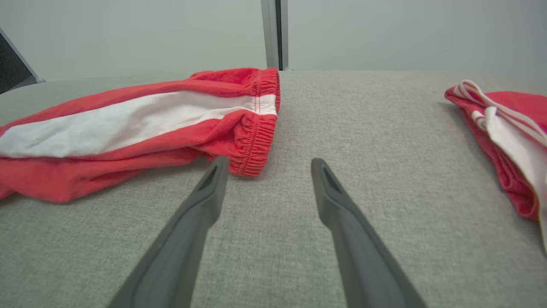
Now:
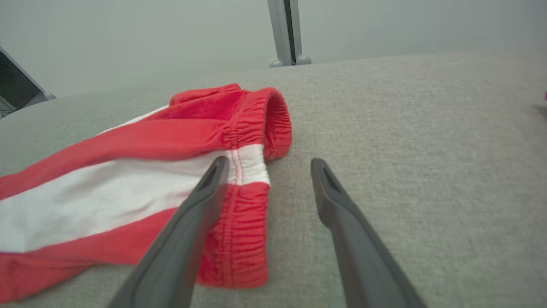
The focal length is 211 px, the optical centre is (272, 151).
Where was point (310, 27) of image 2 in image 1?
[297, 45]
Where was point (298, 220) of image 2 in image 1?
[275, 153]
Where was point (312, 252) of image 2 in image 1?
[283, 168]
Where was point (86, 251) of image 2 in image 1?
[135, 155]
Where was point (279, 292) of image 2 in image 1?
[260, 186]
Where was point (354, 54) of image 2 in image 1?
[332, 71]
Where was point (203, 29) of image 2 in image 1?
[204, 36]
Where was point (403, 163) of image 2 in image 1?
[346, 127]
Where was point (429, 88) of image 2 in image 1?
[373, 89]
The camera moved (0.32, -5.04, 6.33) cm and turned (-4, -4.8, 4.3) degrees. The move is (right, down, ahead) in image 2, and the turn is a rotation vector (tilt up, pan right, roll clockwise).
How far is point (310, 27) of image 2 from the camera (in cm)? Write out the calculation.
Same point in image 1: (297, 45)
Lens distortion: small
Corrected for the turn = (297, 45) rotated by (4, 4.8, -4.3) degrees = (307, 22)
Parallax in y = 22 - 27 = -5 px, too small to triangulate
Estimated depth ≈ 49.9 cm
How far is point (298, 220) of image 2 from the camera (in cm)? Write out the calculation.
Same point in image 1: (275, 153)
Lens distortion: small
Corrected for the turn = (275, 153) rotated by (4, 4.8, -4.3) degrees = (292, 137)
Parallax in y = 137 - 220 = -83 px
Pixels from centre = 137 - 151 = -14 px
Depth = (focal length × move down - pixels from centre × move ahead) / parallax = (211 × (-5.04) - (-14) × 6.33) / (-83) = (-1063.44 - (-88.62)) / (-83) = -974.82 / (-83) = 11.7 cm
